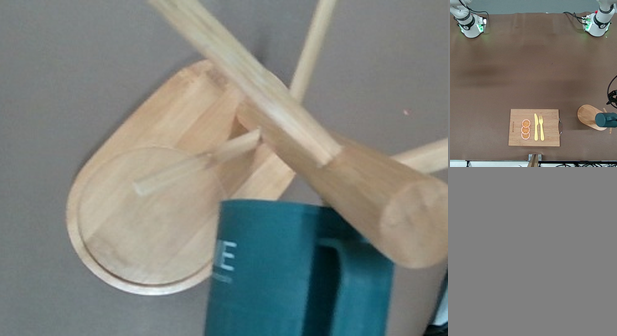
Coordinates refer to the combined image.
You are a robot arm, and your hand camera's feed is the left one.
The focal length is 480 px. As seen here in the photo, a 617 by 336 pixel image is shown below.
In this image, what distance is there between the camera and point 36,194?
0.397 metres

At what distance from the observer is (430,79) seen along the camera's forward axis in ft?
1.339

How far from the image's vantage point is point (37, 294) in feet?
1.364

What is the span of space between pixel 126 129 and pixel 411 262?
0.979ft

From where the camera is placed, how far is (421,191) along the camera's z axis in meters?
0.118

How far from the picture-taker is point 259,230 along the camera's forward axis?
0.179m

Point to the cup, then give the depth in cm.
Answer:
(294,335), 16.6 cm

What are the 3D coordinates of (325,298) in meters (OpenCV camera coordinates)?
(0.036, 0.047, 0.166)

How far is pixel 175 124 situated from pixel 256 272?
228 millimetres

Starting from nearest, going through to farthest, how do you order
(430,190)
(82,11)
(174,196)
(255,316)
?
(430,190) → (255,316) → (82,11) → (174,196)

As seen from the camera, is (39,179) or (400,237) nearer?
(400,237)

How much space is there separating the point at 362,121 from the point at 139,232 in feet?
0.693

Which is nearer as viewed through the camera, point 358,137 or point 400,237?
point 400,237

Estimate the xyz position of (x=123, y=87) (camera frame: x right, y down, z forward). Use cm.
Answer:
(-7.6, -6.1, 38.6)

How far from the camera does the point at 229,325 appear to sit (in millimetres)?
180

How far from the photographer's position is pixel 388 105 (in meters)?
0.410

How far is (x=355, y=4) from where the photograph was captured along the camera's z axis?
388mm
